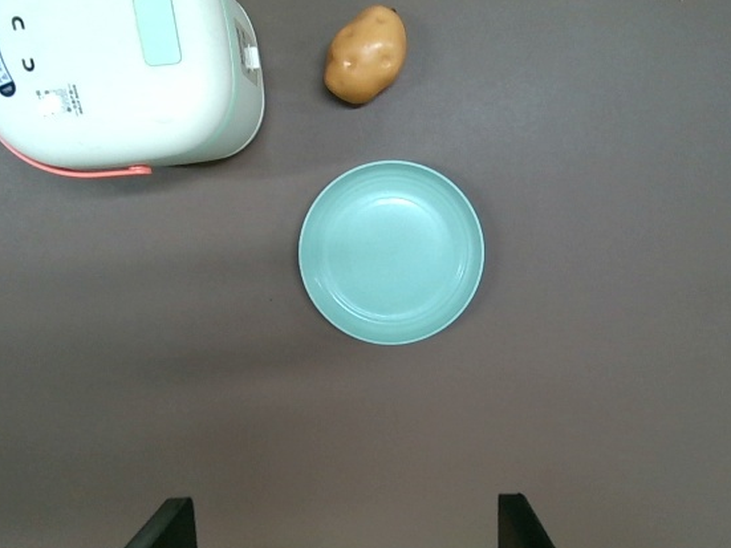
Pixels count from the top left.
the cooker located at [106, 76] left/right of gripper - left
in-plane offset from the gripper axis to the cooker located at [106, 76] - 0.185 meters left; 0.192 meters up
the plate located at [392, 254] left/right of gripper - right
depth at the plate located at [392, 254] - 0.562 meters
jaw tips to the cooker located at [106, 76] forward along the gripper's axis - 0.223 meters
